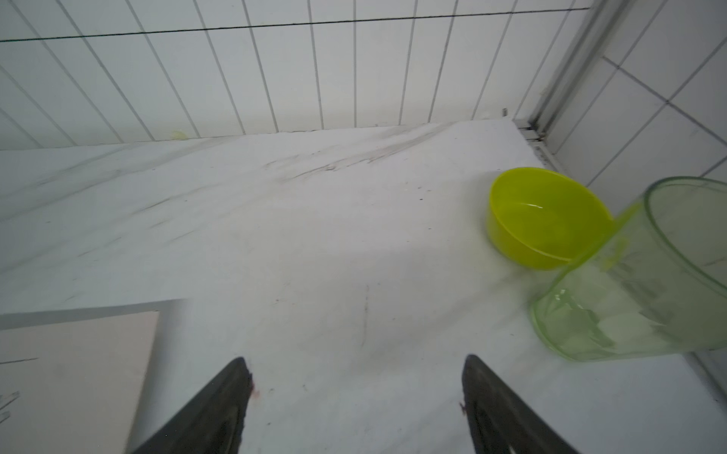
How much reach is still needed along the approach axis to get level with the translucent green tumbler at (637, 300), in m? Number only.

0.052

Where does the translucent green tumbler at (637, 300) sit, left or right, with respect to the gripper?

right

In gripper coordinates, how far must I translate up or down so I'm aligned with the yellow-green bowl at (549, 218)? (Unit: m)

down: 0.034

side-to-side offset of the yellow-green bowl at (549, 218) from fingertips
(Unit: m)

right: 0.222

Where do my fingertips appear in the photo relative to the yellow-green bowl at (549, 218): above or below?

below

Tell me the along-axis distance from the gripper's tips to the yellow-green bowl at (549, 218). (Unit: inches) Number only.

8.0

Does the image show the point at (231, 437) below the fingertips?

yes

